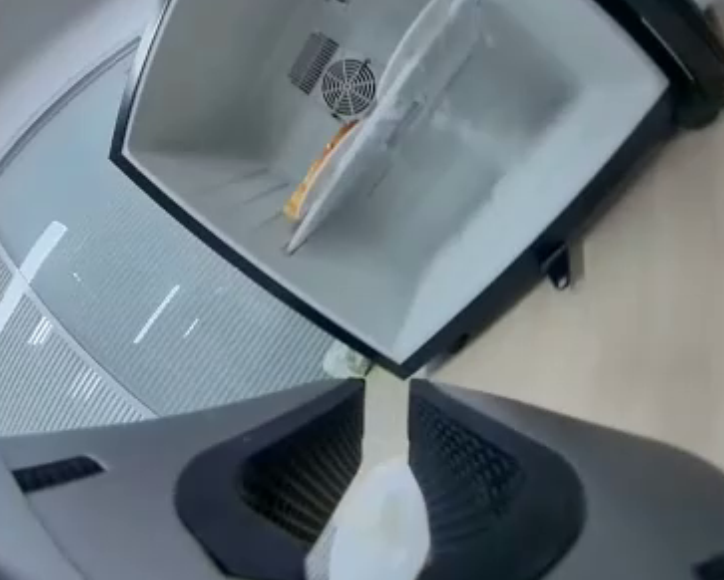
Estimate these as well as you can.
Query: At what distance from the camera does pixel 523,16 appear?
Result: 19.5 cm
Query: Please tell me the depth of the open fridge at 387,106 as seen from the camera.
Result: 24.0 cm
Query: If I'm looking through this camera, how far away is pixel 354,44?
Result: 34.2 cm
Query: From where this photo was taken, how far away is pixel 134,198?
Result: 96.5 cm
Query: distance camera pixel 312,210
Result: 31.1 cm
